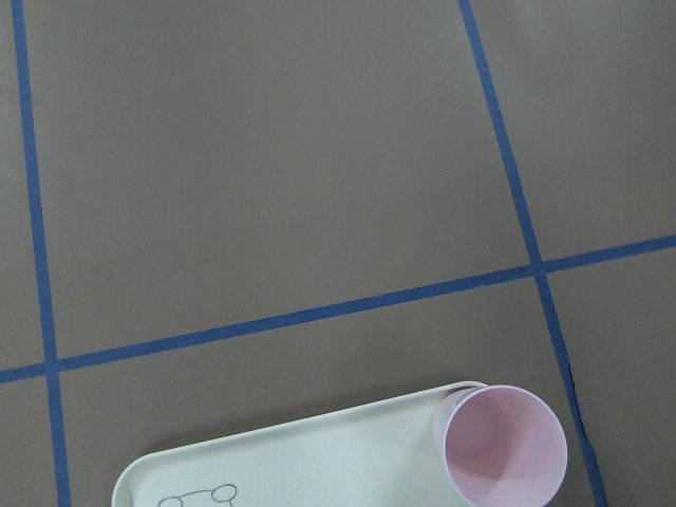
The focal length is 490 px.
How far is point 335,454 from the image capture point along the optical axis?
37.8 cm

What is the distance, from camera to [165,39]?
43.7 cm

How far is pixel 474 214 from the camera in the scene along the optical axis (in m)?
0.412

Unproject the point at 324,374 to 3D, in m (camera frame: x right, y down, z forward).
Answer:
(-0.011, 0.093, 0.389)

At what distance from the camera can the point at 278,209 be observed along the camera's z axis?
1.351 feet

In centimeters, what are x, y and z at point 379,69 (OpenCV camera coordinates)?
(3.6, -16.6, 43.4)

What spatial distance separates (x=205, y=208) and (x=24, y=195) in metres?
0.153

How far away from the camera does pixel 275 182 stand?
0.416m

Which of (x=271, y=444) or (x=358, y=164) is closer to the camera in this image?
(x=271, y=444)

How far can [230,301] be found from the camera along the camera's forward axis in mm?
398

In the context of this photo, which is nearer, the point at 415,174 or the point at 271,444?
the point at 271,444

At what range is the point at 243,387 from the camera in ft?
1.270

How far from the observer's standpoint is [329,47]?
17.23 inches

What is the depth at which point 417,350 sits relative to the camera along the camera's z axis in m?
0.393

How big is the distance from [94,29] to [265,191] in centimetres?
21.8

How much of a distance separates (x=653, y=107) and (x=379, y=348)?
32.1 cm

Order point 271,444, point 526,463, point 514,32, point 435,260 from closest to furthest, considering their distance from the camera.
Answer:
point 526,463 → point 271,444 → point 435,260 → point 514,32

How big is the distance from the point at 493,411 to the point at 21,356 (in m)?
0.374

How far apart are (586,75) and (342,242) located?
265 millimetres

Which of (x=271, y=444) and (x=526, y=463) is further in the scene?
(x=271, y=444)

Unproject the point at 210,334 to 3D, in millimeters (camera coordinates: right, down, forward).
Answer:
(-102, 62, 394)

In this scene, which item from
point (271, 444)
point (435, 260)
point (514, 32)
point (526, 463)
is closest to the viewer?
point (526, 463)

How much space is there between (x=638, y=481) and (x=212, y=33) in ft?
1.678
